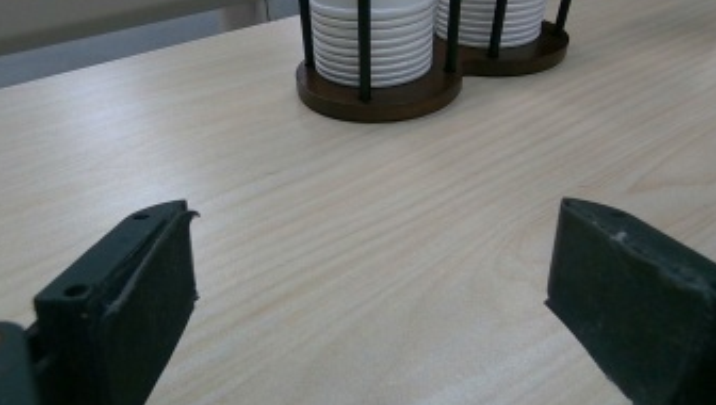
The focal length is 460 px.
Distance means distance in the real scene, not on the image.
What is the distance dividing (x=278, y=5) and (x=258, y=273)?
163.3 cm

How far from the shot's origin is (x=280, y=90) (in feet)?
0.991

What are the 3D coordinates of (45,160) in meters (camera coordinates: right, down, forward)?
(-0.171, -0.023, 0.243)

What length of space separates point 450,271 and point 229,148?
13.8 centimetres

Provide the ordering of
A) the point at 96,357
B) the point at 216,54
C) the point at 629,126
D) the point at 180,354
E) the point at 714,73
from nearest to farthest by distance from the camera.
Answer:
the point at 96,357
the point at 180,354
the point at 629,126
the point at 714,73
the point at 216,54

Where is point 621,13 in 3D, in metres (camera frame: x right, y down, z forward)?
(0.223, -0.160, 0.396)

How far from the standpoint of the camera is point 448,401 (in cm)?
13.6

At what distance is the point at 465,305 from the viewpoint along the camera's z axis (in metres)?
0.162

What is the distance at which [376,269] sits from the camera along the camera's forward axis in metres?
0.176

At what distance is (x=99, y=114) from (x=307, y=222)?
180 mm

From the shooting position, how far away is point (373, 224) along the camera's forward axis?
19.6 centimetres

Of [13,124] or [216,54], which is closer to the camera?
[13,124]

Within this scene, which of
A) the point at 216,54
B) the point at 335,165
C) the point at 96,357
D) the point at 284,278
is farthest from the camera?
the point at 216,54

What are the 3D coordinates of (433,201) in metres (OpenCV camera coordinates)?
(0.033, -0.001, 0.207)

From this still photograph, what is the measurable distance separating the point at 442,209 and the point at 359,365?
83 mm

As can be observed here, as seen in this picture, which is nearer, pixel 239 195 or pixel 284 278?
pixel 284 278

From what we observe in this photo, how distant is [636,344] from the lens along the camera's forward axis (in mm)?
75

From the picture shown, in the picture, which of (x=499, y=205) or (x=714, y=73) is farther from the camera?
(x=714, y=73)

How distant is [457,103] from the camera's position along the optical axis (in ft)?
0.915

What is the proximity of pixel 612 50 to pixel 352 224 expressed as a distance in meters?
0.259

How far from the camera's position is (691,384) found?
6.6cm

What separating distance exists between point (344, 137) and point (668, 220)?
0.152 meters

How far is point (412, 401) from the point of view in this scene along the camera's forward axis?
136 millimetres
